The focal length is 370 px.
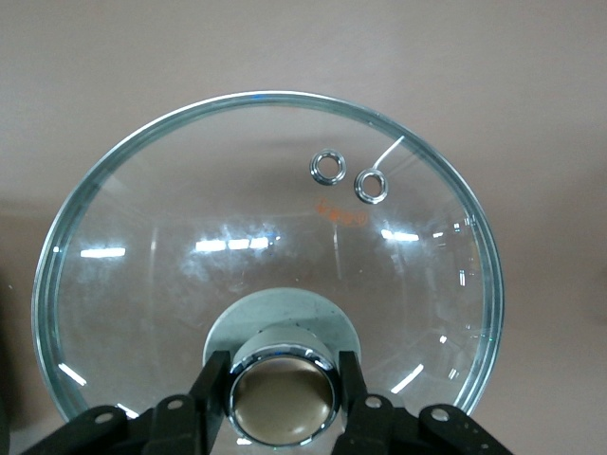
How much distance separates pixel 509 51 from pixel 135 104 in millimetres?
358

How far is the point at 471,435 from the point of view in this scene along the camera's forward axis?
98 millimetres

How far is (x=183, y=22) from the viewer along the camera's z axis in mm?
340

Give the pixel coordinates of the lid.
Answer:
(266, 218)

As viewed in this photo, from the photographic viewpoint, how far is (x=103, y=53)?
0.352 meters

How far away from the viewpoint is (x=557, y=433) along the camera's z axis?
439 millimetres

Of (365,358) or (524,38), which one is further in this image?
(524,38)

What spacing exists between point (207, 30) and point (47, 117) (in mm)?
188

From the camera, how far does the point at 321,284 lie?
285mm

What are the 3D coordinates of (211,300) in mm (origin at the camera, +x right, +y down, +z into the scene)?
(-54, 40, 209)

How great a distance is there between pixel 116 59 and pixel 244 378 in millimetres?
352

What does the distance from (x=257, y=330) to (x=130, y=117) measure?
30.6cm

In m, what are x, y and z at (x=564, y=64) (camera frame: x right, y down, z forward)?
(0.234, -0.151, 0.331)

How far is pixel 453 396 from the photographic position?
0.694 ft

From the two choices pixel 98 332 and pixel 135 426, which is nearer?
pixel 135 426

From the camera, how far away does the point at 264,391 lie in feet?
0.430

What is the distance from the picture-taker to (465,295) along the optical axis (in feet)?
0.705

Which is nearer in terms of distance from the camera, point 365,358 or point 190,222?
point 190,222
